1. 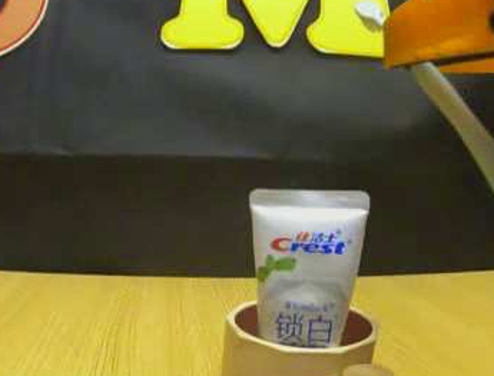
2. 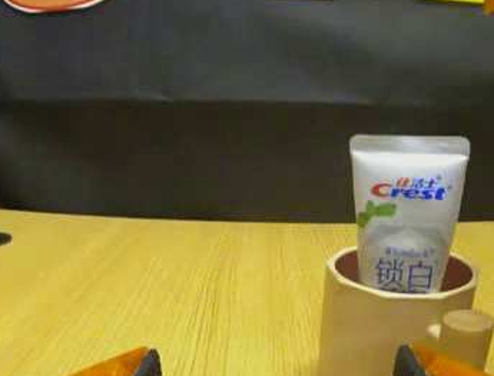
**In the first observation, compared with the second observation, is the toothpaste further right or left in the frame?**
left

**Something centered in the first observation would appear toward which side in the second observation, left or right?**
right

